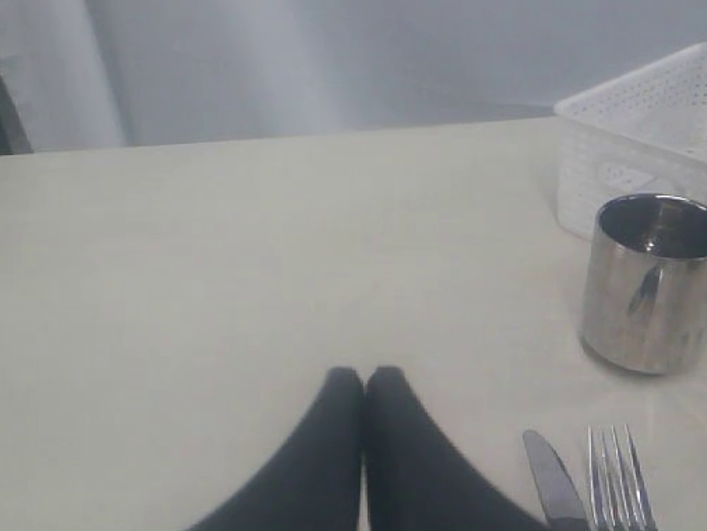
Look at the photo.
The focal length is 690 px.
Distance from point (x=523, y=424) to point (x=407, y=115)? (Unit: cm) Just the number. 52.0
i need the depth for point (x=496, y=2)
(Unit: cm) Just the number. 73.8
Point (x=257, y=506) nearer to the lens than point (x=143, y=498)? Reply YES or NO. YES
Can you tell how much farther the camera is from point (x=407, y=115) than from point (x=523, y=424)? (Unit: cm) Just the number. 44.9
